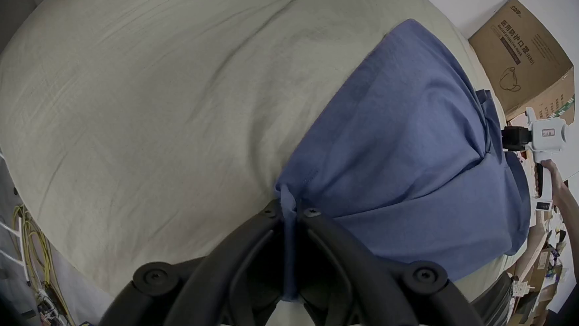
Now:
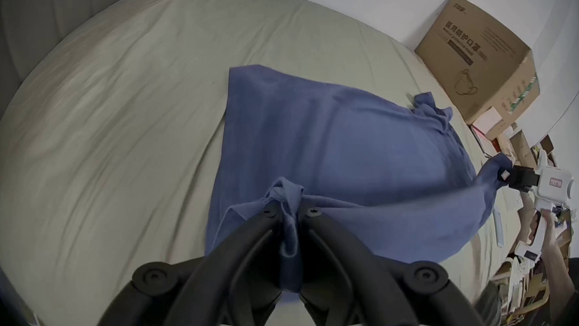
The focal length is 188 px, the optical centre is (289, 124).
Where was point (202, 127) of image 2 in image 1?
out of view
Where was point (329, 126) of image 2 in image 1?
[400, 28]
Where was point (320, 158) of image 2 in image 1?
[394, 40]
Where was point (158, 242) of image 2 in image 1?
[230, 31]
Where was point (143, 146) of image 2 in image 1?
out of view
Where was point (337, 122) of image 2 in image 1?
[406, 30]
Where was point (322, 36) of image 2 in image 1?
out of view
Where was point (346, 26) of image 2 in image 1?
out of view
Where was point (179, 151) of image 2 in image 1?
out of view
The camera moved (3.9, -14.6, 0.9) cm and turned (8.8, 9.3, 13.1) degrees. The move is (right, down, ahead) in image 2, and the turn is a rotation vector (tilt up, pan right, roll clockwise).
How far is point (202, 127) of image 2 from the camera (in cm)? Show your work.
Same point in image 1: out of view, so can't triangulate
Depth by eye ~ 21.1 cm
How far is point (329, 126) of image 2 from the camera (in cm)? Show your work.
Same point in image 1: (400, 28)
Lens distortion: too large to triangulate
Depth by eye ~ 27.6 cm
